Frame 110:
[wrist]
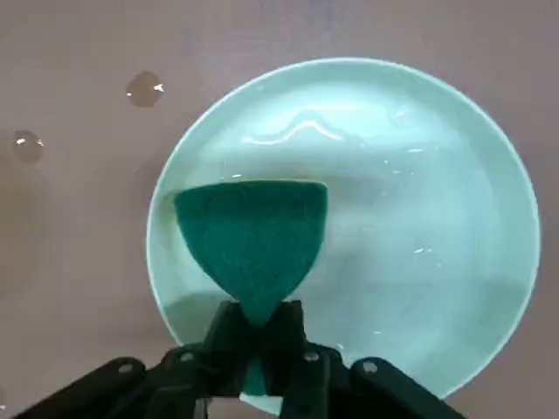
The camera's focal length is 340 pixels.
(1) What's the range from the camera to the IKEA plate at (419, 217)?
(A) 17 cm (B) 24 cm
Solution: (A)
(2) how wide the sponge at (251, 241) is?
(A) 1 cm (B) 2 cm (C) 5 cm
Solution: (C)
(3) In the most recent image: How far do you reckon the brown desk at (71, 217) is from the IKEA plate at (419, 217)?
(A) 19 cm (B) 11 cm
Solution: (A)
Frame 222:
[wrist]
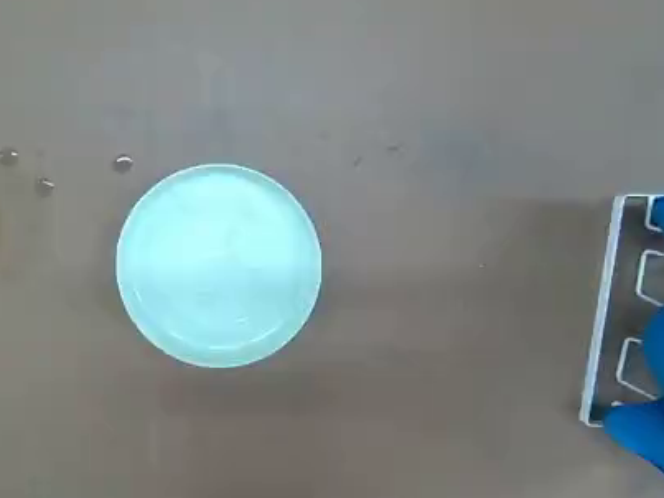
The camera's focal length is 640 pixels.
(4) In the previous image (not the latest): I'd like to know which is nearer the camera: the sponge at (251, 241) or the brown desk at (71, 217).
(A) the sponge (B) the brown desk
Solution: (A)
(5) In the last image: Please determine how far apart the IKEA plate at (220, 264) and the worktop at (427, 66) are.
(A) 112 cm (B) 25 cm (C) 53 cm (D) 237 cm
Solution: (B)
